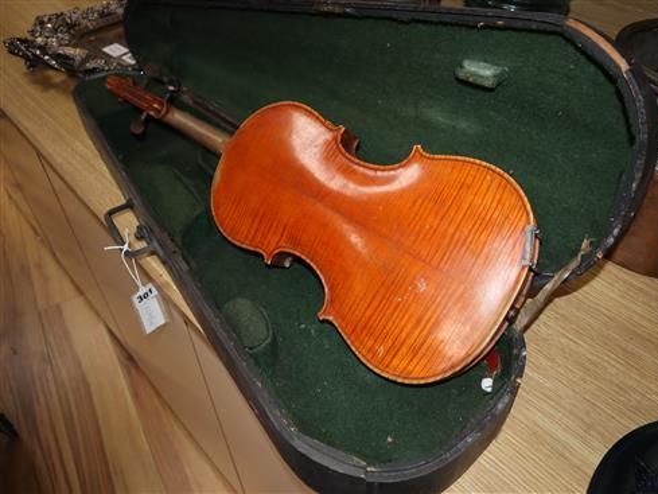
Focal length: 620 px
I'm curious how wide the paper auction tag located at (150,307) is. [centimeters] 2.6 cm
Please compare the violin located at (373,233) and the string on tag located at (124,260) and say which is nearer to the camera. the violin
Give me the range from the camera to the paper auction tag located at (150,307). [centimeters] 59.5 cm
